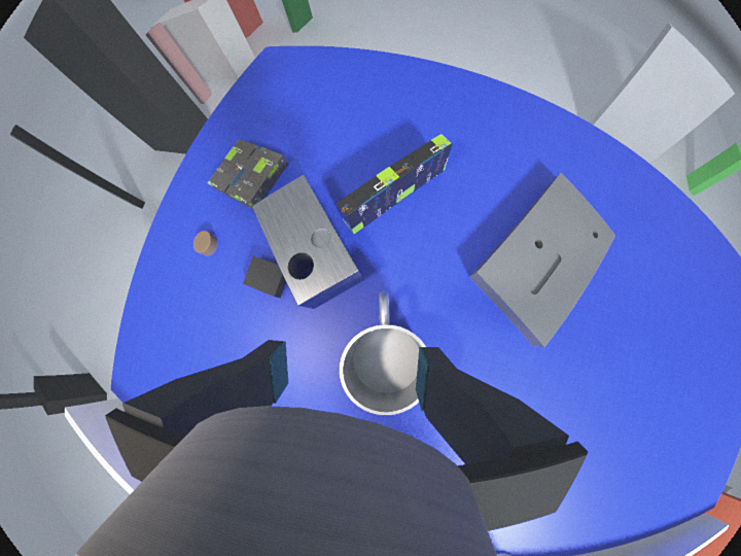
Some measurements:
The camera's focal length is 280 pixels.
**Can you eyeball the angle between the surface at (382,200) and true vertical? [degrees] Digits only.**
0

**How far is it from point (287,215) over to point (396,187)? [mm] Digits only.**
131

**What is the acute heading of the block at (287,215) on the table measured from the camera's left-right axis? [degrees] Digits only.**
60

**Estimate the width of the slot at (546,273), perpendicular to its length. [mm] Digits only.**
13

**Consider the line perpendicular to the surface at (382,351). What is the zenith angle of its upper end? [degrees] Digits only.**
0

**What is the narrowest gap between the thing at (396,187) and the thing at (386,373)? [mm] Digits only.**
87

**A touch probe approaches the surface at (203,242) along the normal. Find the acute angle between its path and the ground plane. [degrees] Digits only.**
89

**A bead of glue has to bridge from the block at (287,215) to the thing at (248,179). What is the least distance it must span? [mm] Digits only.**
35

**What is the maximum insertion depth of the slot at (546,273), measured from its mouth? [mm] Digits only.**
5

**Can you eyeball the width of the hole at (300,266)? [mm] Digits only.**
30

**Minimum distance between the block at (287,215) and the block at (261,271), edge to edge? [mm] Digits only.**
4

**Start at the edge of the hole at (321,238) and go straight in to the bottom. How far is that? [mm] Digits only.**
5

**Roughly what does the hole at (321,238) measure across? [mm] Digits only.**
23

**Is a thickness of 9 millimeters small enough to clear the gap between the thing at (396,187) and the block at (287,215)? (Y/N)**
Y

